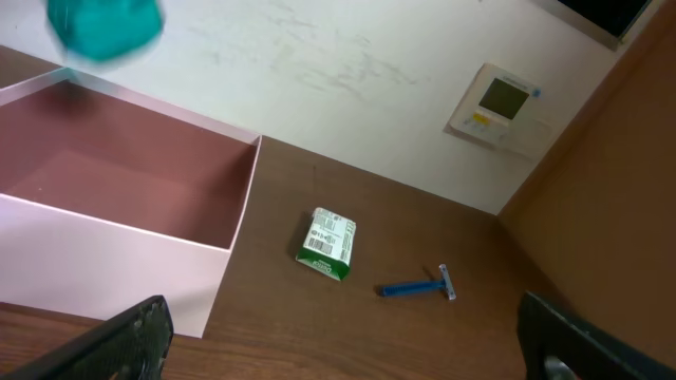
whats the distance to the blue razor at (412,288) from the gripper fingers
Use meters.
around 0.33 meters
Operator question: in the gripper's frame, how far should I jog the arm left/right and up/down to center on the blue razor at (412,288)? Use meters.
0.09 meters right and 0.20 meters down
